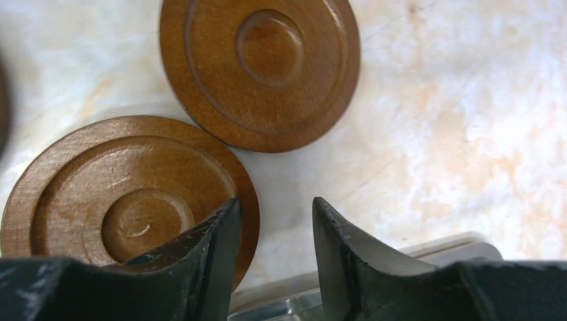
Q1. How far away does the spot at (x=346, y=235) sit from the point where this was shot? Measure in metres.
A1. Maybe 0.094 m.

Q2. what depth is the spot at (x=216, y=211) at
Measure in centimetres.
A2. Depth: 11.7 cm.

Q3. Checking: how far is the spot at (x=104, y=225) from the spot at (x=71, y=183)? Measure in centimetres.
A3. That's roughly 2.3 cm.

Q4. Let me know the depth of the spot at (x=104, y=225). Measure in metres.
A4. The camera is 0.129 m from the spot at (x=104, y=225).

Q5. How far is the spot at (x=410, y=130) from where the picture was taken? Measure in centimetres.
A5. Maybe 19.9 cm.

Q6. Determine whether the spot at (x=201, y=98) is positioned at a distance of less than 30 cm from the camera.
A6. Yes

